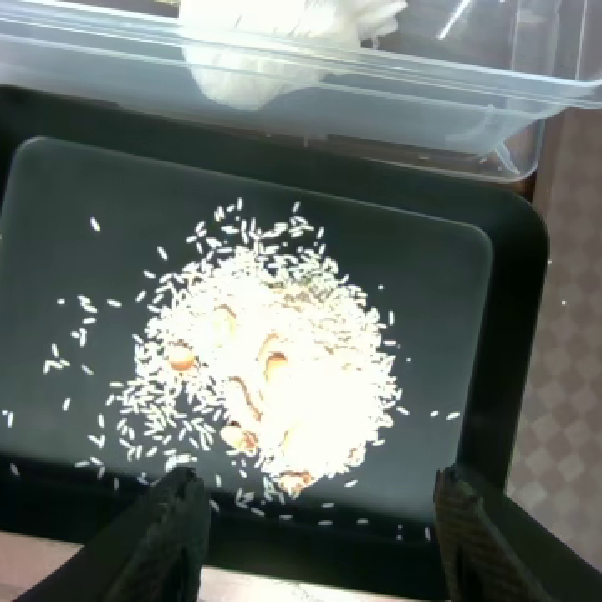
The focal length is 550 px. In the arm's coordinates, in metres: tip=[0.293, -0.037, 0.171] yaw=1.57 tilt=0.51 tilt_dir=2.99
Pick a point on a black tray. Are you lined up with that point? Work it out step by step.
Black tray: at (52, 161)
Going straight down, the gripper lands at: (283, 386)
Gap right in the image ≈ -0.116 m
Gap up in the image ≈ 0.110 m
Image right, in the arm's axes = (cos(yaw), sin(yaw)) = (cos(1.57), sin(1.57)) = (0.001, 1.000)
Image up, in the arm's axes = (-sin(yaw), cos(yaw)) = (-1.000, 0.001)
Move = gap right × image right + gap up × image up = -0.116 × (0.001, 1.000) + 0.110 × (-1.000, 0.001) = (-0.110, -0.116) m
New position = tip + move = (0.293, -0.037) + (-0.110, -0.116) = (0.183, -0.153) m
Distance to move = √((-0.110)² + (-0.116)²) = 0.160 m
Lined up (within 0.02 m)? 0.160 ≥ 0.02, so no
